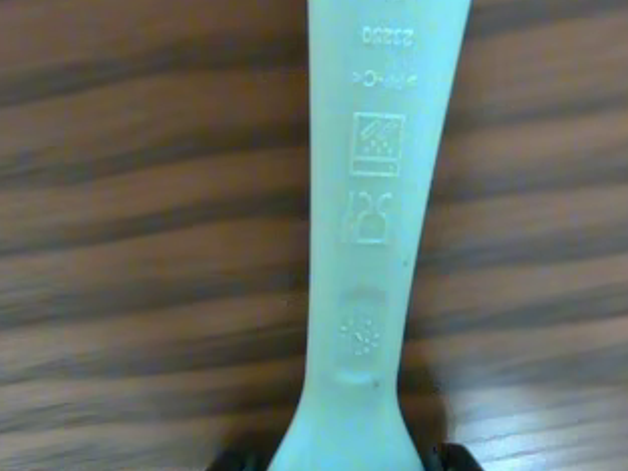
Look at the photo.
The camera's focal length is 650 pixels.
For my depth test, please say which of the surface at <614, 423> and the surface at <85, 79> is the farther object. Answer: Farther: the surface at <614, 423>
